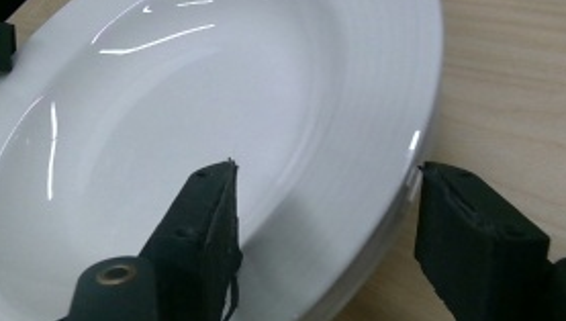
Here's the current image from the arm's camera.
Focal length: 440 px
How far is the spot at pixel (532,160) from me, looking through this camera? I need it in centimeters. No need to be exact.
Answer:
14 cm.
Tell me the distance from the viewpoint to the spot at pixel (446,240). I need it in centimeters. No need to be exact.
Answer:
It's about 8 cm away.
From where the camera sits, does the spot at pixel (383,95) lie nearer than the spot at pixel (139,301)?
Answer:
no
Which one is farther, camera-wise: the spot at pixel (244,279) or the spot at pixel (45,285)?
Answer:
I'd go with the spot at pixel (45,285).
